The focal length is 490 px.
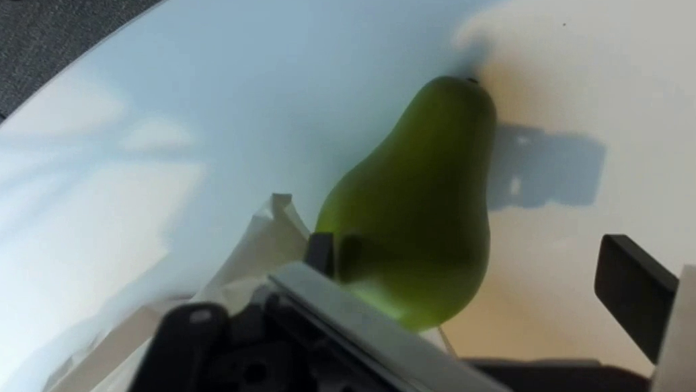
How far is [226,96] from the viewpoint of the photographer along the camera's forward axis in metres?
0.20

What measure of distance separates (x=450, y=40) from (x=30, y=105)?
0.538ft

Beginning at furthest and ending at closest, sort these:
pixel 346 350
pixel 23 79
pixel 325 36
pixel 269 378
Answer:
1. pixel 23 79
2. pixel 325 36
3. pixel 269 378
4. pixel 346 350

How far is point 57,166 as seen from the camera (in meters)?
0.21

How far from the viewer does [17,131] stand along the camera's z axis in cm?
20.3

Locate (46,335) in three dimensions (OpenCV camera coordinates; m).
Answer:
(-0.149, 0.069, 0.256)

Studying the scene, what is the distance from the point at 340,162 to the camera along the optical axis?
210 mm

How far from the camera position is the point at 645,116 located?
19.7cm

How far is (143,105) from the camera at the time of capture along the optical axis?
19.8cm

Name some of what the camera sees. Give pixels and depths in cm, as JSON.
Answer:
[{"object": "pear", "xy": [422, 198], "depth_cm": 15.8}, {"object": "tabletop", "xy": [649, 70], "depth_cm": 18.8}]

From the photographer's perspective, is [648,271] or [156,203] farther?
[156,203]

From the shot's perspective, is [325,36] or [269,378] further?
[325,36]

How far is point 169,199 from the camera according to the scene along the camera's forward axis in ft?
0.72

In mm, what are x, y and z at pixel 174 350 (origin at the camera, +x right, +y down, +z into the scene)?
(-32, 28, 93)

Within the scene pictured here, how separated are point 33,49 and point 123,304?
946mm

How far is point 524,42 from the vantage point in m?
0.18

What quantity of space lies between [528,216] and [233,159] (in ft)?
0.44

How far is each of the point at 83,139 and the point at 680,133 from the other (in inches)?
9.73
